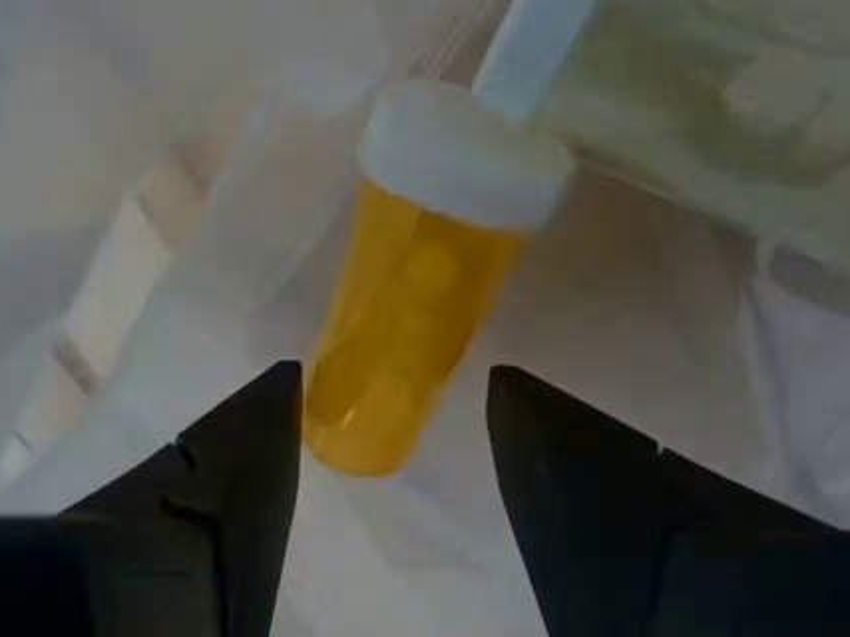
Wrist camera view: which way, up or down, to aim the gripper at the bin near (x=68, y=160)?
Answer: Up.
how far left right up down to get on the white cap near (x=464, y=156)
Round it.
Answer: 0 centimetres right, 4 centimetres up.
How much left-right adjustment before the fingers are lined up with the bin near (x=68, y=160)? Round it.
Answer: 7 centimetres left.
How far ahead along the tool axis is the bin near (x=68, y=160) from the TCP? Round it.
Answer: 3 centimetres.
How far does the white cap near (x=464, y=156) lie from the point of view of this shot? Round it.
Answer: 8 centimetres.
